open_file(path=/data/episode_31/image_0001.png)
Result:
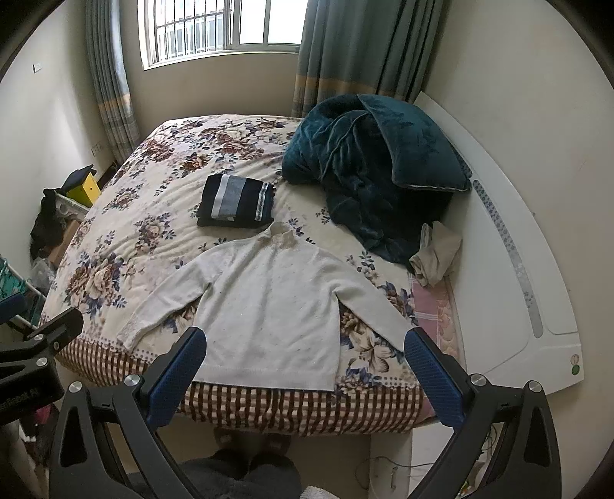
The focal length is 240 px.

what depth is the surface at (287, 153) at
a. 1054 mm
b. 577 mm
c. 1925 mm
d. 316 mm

a

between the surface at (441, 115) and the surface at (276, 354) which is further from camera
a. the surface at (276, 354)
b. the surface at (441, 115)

b

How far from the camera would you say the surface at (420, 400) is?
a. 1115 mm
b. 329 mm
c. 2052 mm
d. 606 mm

d

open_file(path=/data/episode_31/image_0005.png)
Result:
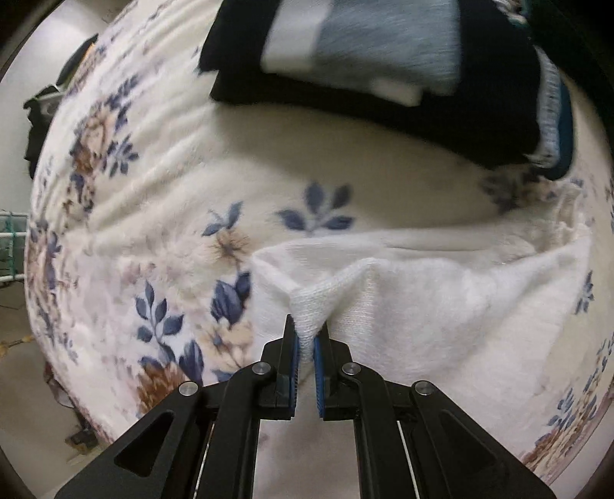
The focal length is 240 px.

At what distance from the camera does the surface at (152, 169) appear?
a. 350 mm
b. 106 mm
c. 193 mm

c

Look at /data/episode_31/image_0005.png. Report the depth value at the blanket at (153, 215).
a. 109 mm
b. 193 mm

b

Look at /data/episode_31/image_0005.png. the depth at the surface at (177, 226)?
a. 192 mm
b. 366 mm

a

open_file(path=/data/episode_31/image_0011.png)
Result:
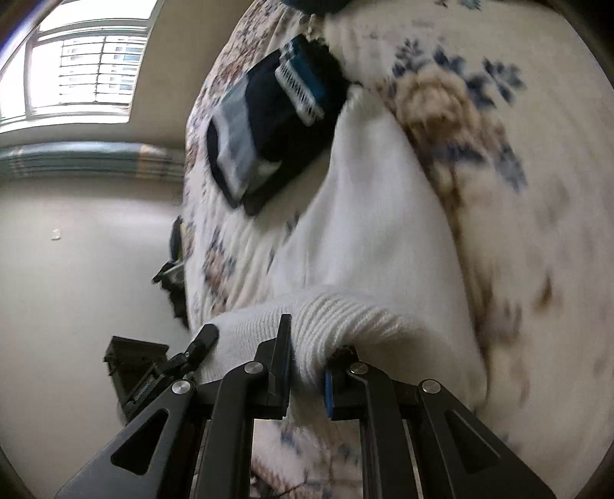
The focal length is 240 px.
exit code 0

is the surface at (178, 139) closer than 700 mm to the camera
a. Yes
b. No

b

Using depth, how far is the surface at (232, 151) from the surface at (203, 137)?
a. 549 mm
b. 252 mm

a

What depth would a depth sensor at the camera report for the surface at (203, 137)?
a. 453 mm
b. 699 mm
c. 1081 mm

b

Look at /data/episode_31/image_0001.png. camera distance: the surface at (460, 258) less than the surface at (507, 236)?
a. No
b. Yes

a

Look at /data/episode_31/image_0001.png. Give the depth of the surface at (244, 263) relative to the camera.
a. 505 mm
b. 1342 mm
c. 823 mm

c

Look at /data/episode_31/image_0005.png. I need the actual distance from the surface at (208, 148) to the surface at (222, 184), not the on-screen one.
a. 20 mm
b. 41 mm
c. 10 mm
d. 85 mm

b

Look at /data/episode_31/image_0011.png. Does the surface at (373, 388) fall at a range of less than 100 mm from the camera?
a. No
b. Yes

b

